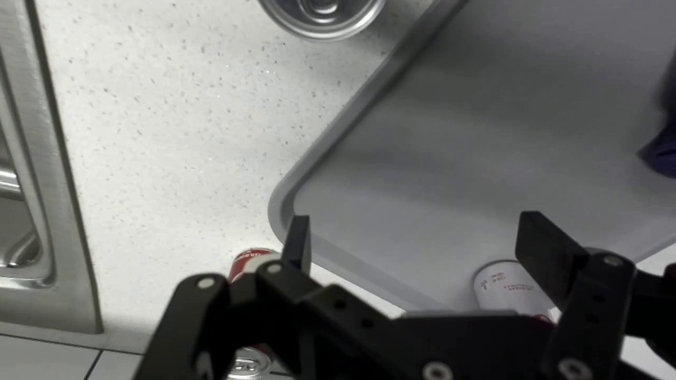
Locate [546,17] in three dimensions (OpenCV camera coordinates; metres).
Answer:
(0.129, -0.105, 0.242)

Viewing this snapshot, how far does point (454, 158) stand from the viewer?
1.002 feet

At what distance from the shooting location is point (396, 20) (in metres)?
0.248

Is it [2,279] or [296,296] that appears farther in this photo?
[2,279]

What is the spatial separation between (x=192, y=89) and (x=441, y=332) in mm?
254

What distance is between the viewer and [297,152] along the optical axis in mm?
310

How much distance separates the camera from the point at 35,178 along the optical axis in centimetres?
33.1

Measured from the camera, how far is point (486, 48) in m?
0.254

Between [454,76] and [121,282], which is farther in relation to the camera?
[121,282]

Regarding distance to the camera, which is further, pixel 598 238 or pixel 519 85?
pixel 598 238

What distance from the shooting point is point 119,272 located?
404 millimetres

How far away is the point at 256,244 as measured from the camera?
1.228ft

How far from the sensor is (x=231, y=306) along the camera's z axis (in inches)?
4.23

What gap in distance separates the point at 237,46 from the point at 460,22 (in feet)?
0.481

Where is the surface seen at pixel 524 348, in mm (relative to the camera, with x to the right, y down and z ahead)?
(39, 35, 83)

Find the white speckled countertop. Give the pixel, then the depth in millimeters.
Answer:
(201, 132), 301 millimeters

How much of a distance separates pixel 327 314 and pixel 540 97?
0.253 m

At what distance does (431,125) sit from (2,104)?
1.058ft
